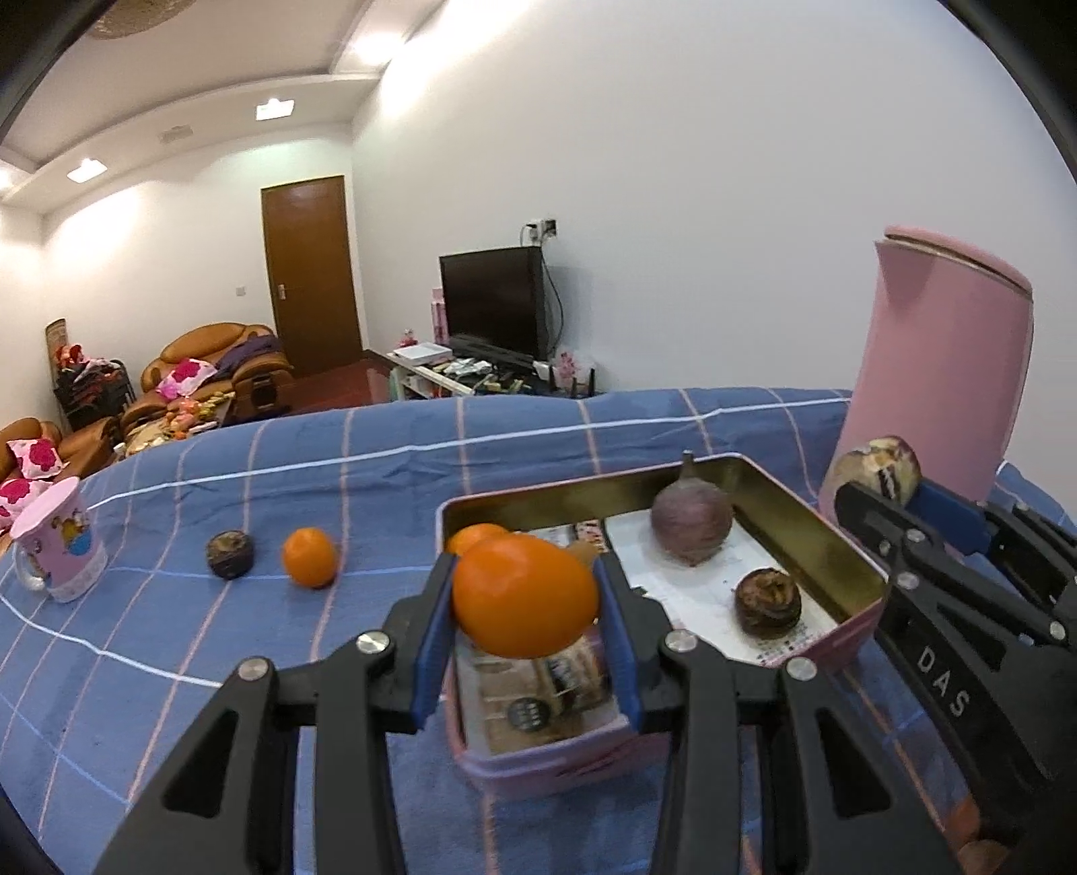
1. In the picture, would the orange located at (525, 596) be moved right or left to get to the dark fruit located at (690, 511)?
right
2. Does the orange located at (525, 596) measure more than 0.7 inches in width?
yes
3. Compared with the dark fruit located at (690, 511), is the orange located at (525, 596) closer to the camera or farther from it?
closer
